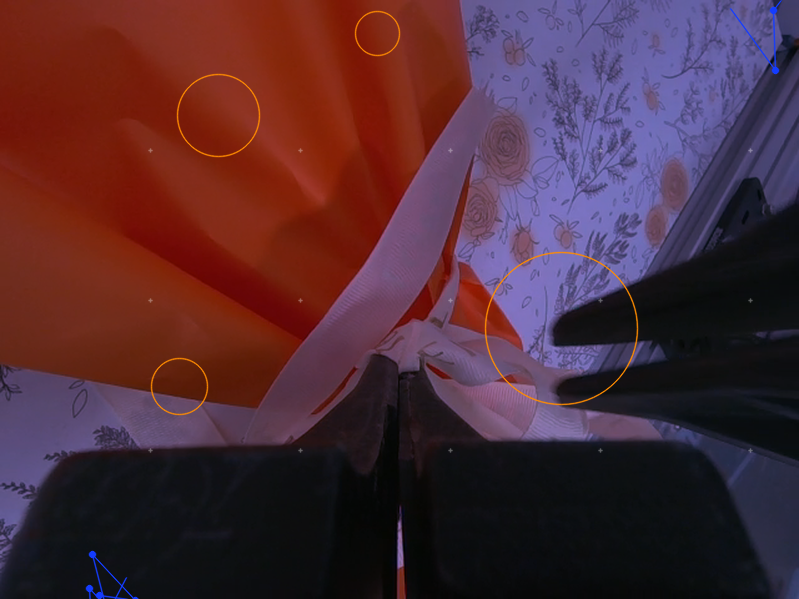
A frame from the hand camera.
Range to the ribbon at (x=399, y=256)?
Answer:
It's about 139 mm away.
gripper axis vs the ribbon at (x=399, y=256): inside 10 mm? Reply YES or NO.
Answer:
NO
